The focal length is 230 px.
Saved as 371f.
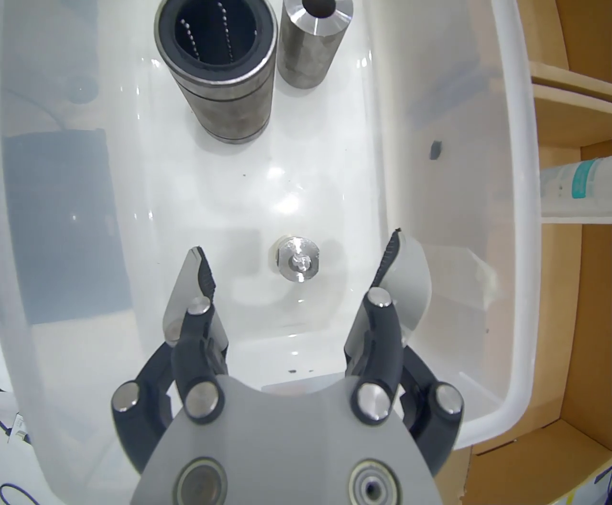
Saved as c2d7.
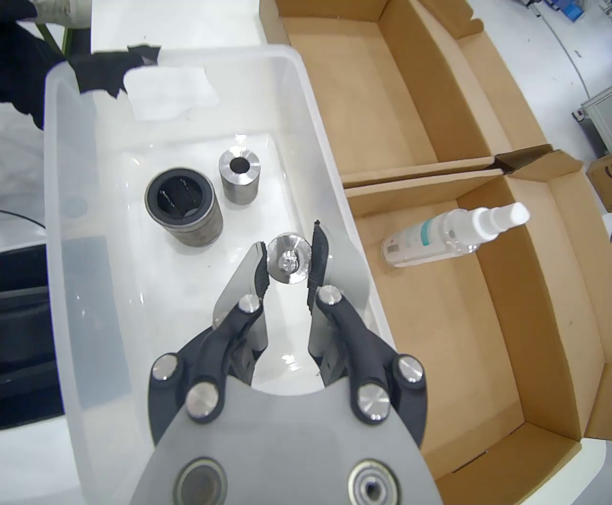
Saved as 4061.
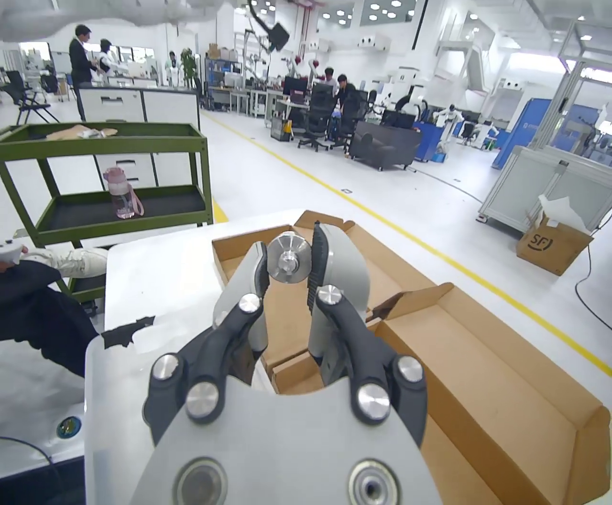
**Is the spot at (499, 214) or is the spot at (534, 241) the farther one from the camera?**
the spot at (499, 214)

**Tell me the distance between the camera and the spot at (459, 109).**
560.2 centimetres

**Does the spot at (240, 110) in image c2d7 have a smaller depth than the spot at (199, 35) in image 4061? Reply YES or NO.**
YES

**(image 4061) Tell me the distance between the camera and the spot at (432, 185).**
323.0 centimetres

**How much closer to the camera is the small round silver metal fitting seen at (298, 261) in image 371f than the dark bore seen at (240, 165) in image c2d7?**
8.9 centimetres

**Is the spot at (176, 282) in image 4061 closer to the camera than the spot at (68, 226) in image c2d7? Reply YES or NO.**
NO

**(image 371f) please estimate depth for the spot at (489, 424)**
9.4 centimetres

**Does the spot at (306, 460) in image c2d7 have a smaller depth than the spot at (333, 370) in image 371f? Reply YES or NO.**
YES

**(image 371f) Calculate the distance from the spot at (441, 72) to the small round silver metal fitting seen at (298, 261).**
12.5 centimetres

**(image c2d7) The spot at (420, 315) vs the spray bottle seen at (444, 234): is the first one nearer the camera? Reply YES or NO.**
NO

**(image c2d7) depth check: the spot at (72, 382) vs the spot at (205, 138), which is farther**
the spot at (205, 138)

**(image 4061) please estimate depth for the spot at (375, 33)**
530.7 centimetres

